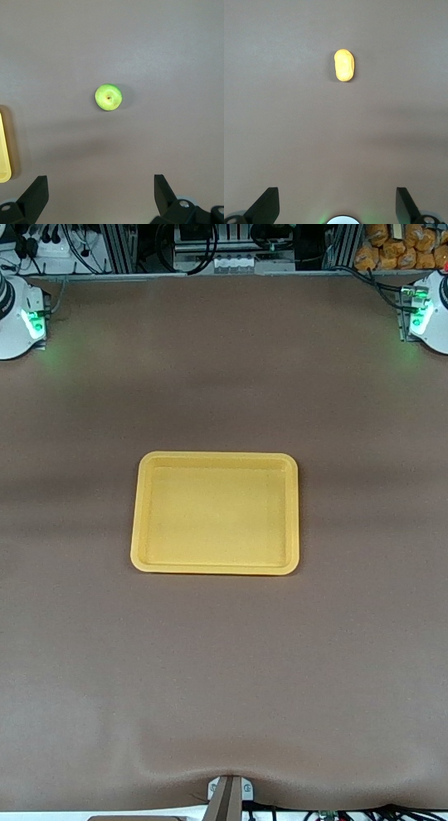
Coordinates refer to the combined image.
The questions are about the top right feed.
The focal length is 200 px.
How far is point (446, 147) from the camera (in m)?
0.67
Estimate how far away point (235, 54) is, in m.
0.63
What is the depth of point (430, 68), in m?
0.61
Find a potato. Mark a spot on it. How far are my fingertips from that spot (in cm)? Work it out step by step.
Where the fingertips would meet: at (338, 200), depth ≈ 16.4 cm
Potato: at (344, 65), depth ≈ 57.2 cm
Ahead = object depth - fingertip depth = 57.2 - 16.4 = 40.8 cm
Right of the fingertips ≈ -0.7 cm
Down from the fingertips ≈ -23.3 cm
Straight-line distance = √(ahead² + right² + down²) = √(40.8² + (-0.7)² + (-23.3)²) = 47.0 cm
